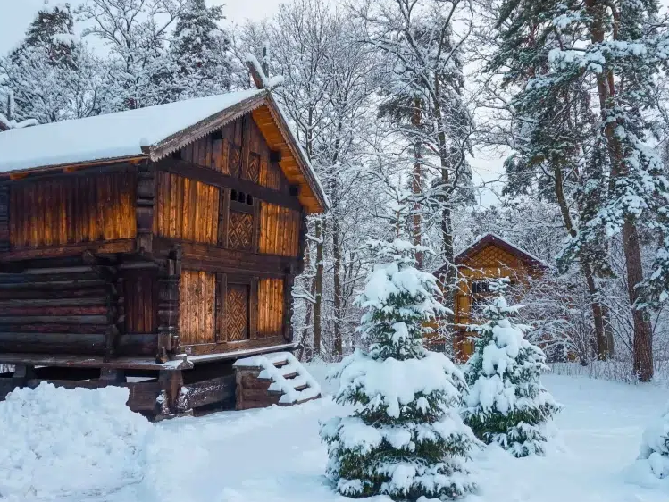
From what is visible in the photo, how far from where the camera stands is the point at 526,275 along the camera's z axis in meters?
22.6

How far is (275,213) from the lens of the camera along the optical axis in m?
16.8

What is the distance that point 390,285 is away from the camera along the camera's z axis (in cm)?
719

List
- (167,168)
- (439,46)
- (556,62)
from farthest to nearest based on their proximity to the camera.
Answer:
(439,46) → (556,62) → (167,168)

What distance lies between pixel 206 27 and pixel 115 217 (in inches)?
848

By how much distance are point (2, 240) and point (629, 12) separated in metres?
18.1

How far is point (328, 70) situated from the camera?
25175 mm

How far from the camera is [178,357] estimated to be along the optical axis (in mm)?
12587

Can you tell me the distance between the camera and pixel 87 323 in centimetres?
1358

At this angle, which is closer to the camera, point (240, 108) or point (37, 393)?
point (37, 393)

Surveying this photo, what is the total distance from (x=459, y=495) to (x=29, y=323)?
1205 centimetres

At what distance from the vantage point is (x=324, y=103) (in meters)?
25.1

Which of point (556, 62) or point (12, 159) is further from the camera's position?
point (556, 62)

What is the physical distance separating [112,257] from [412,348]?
26.5 feet

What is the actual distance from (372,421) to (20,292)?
1140cm

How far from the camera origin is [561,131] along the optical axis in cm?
1864

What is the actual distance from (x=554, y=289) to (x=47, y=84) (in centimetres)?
2462

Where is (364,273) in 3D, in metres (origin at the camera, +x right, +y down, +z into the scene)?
(1.38, 1.05, 27.18)

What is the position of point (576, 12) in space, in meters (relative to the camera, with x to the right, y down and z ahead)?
(6.65, -6.53, 16.54)

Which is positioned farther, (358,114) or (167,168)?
(358,114)

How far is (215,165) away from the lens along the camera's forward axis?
1426 centimetres

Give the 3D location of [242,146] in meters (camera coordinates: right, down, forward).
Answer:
(-2.34, -2.66, 15.37)

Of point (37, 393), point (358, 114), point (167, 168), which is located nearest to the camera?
point (37, 393)
